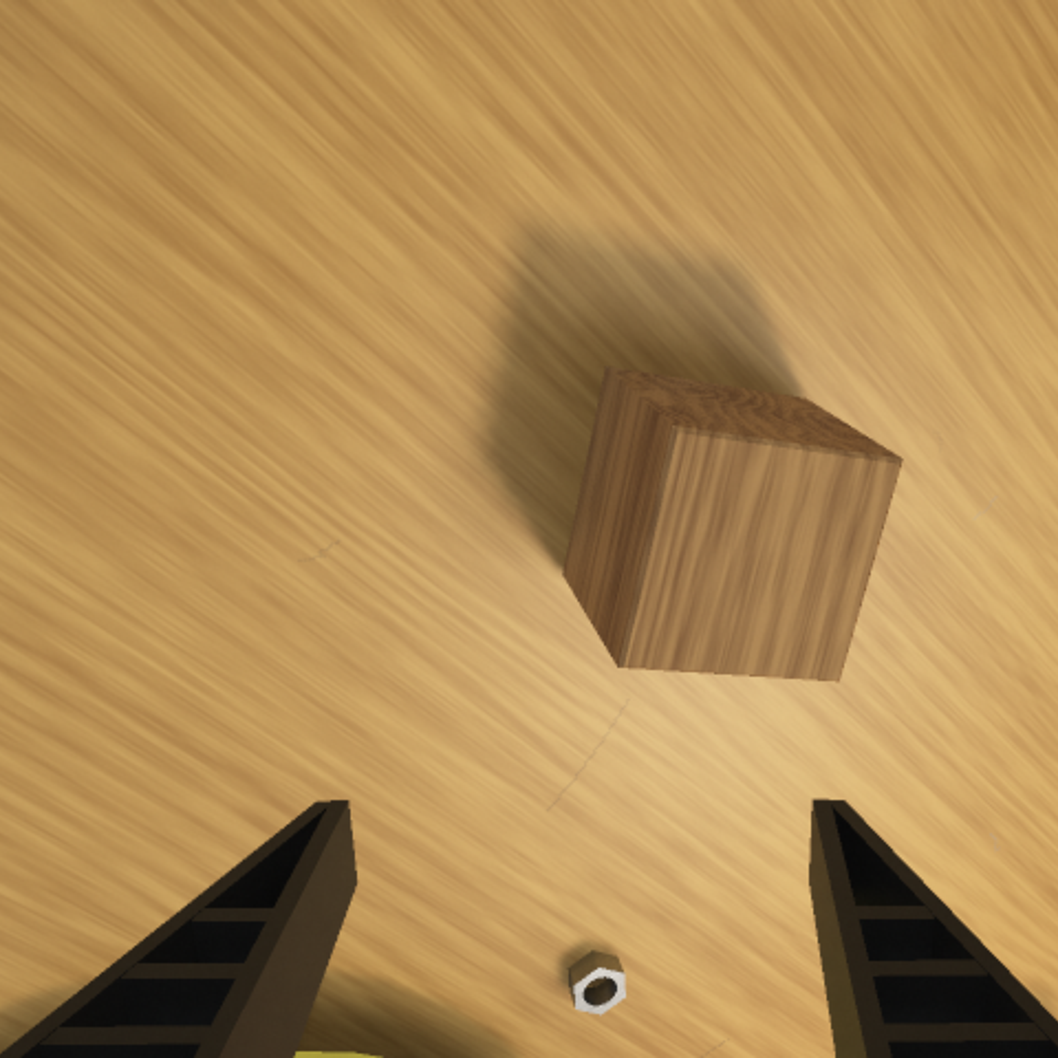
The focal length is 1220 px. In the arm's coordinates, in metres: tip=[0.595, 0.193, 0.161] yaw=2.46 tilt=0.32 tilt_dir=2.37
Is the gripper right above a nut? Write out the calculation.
Nut: pixel (600, 992)
Spot straight below the gripper: (422, 462)
Offset right in the picture ≈ 0.033 m
Offset up in the picture ≈ -0.143 m
Picture right, in the arm's axes = (cos(yaw), sin(yaw)) = (cos(2.46), sin(2.46)) = (-0.777, 0.630)
Picture up, in the arm's axes = (-sin(yaw), cos(yaw)) = (-0.630, -0.777)
Move = offset right × picture right + offset up × picture up = 0.033 × (-0.777, 0.630) + (-0.143) × (-0.630, -0.777) = (0.064, 0.132) m
Goal = tip + move = (0.595, 0.193) + (0.064, 0.132) = (0.659, 0.325) m
Distance to move = √(0.064² + 0.132²) = 0.147 m
Lined up (within 0.02 m)? 0.147 ≥ 0.02, so no
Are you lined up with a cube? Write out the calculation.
Cube: pixel (726, 527)
Spot straight below the gripper: (422, 462)
Offset right in the picture ≈ 0.049 m
Offset up in the picture ≈ -0.003 m
Picture right, in the arm's axes = (cos(yaw), sin(yaw)) = (cos(2.46), sin(2.46)) = (-0.777, 0.630)
Picture up, in the arm's axes = (-sin(yaw), cos(yaw)) = (-0.630, -0.777)
Move = offset right × picture right + offset up × picture up = 0.049 × (-0.777, 0.630) + (-0.003) × (-0.630, -0.777) = (-0.036, 0.033) m
Goal = tip + move = (0.595, 0.193) + (-0.036, 0.033) = (0.559, 0.226) m
Distance to move = √((-0.036)² + 0.033²) = 0.049 m
Lined up (within 0.02 m)? 0.049 ≥ 0.02, so no
